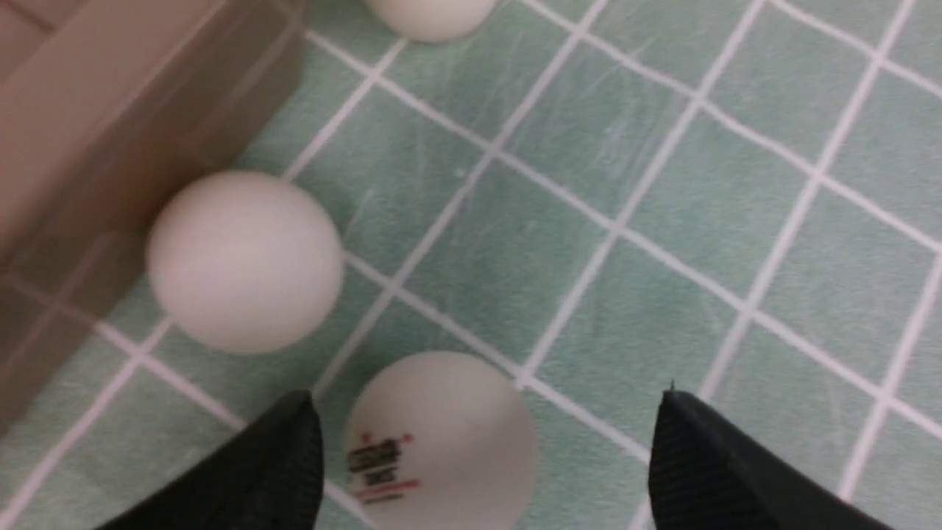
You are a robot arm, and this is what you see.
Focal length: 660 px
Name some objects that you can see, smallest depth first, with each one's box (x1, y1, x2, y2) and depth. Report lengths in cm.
1. brown box: [0, 0, 306, 434]; 7.7 cm
2. white ball: [344, 352, 539, 530]; 11.8 cm
3. white ball: [146, 171, 344, 354]; 12.8 cm

